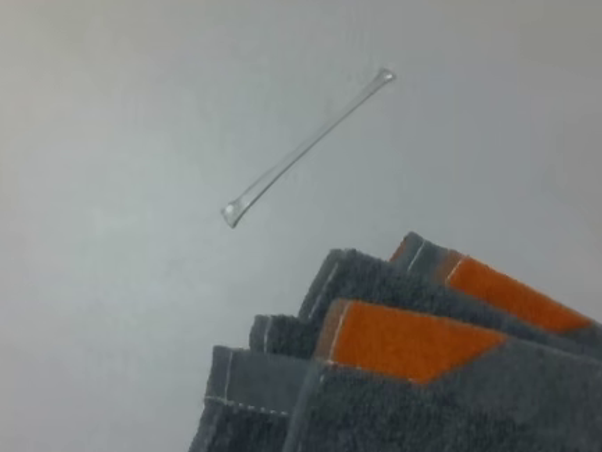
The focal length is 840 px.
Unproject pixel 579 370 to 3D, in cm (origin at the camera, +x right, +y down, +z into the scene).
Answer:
(8.3, 4.4, 26.1)

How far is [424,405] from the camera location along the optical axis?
0.259m

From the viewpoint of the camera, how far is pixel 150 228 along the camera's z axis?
318 mm

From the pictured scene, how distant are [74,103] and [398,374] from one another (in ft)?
0.562

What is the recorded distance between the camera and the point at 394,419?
10.15 inches

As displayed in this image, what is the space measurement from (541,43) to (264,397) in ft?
0.545

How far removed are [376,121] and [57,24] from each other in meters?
0.139

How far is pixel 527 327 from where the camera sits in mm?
272

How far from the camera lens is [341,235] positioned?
30.8 cm

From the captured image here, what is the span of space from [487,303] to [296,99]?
107 mm

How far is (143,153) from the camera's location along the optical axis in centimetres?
32.7

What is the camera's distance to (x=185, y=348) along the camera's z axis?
0.992 ft

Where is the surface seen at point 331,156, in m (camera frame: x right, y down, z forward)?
(0.011, -0.026, 0.318)

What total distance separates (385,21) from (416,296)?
0.112 m

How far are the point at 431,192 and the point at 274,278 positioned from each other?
65 mm

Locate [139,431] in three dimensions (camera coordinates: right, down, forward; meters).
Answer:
(-0.057, 0.073, 0.295)

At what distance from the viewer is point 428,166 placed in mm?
312

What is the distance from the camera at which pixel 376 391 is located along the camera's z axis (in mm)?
259
